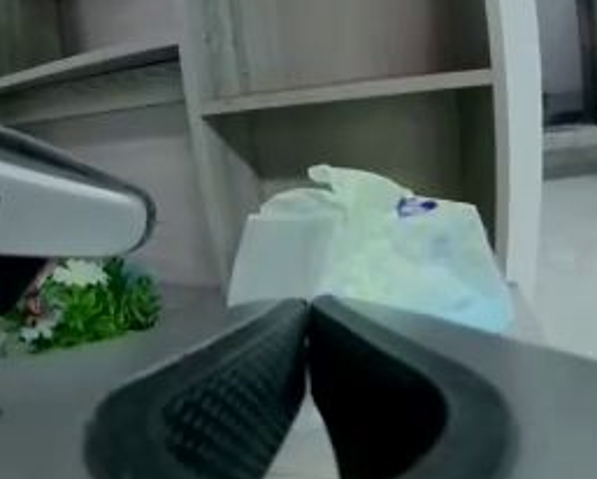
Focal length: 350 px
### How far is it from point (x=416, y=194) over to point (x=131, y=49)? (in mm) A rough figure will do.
339

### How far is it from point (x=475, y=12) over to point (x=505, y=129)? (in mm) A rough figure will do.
98

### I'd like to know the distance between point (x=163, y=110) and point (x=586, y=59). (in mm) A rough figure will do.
3607

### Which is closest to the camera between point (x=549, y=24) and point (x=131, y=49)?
point (x=131, y=49)

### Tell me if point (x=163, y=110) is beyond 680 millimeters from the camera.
No

